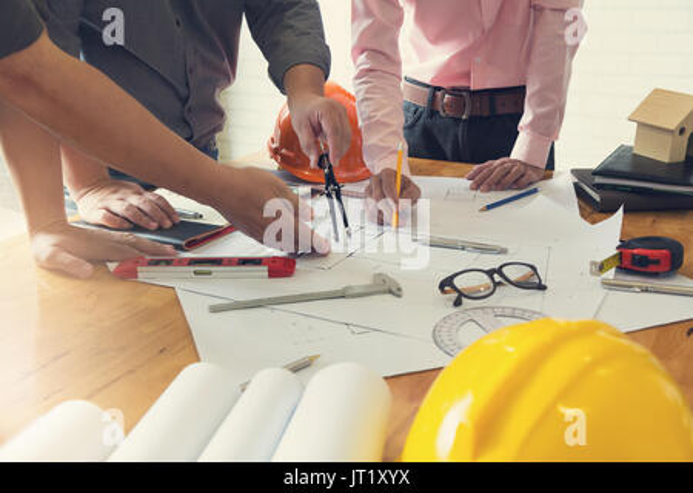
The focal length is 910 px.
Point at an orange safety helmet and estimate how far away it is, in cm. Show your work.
Position in the image: (301, 162)
Edges: (268, 148), (362, 140)
Size in the image = √((362 - 268)² + (148 - 140)²) = 94 px
True size ≈ 19.0 cm
Depth = focal length × true size / size in the image = 910 × 19.0 / 94 = 183.9 cm
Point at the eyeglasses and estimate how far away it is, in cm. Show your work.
Position in the image: (488, 281)
Edges: (438, 287), (538, 275)
Size in the image = √((538 - 438)² + (287 - 275)²) = 101 px
True size ≈ 14.4 cm
Depth = focal length × true size / size in the image = 910 × 14.4 / 101 = 129.7 cm
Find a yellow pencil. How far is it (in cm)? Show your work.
Position in the image: (398, 184)
Edges: (395, 227), (401, 142)
Size in the image = √((401 - 395)² + (227 - 142)²) = 85 px
True size ≈ 14.8 cm
Depth = focal length × true size / size in the image = 910 × 14.8 / 85 = 158.4 cm
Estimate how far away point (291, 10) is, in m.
1.724
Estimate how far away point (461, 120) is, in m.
1.965
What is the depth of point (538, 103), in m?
1.844
